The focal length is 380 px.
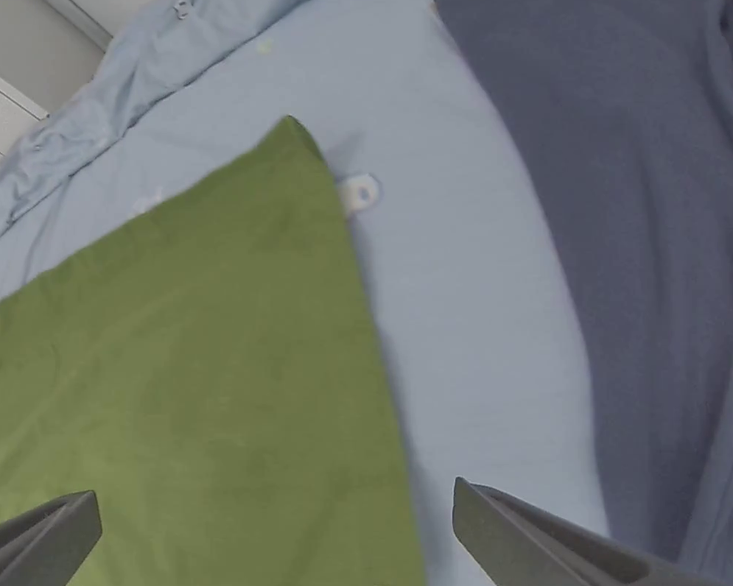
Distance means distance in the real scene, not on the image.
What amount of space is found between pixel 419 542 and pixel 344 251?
138mm

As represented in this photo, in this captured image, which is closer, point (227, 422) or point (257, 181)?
point (227, 422)

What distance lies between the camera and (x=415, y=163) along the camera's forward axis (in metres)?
0.220

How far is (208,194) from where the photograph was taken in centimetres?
24.4

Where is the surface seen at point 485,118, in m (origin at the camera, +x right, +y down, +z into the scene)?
(0.072, -0.099, 0.214)

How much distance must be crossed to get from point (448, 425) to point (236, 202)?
0.612ft

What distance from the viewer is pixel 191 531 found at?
5.53 inches

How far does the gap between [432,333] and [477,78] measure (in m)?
0.168

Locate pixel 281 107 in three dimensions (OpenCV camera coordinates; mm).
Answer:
(-67, -160, 305)

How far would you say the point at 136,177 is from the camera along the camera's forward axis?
0.377 metres

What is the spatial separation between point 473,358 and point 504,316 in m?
0.022

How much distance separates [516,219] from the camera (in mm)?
182

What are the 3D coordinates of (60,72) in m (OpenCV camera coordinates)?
(-1.035, -0.824, 0.963)

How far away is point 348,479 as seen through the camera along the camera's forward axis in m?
0.142

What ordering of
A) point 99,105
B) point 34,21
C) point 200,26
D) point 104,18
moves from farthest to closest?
point 104,18 → point 34,21 → point 99,105 → point 200,26

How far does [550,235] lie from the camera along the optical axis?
0.172m

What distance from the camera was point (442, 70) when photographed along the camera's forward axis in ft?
0.803

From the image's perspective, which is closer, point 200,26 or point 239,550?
point 239,550

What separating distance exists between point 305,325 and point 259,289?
3.7 cm

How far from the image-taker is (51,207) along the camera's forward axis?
501 mm

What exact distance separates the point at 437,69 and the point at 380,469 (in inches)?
9.73

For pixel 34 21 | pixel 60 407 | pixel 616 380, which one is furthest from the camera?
pixel 34 21

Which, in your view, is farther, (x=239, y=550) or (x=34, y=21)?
(x=34, y=21)
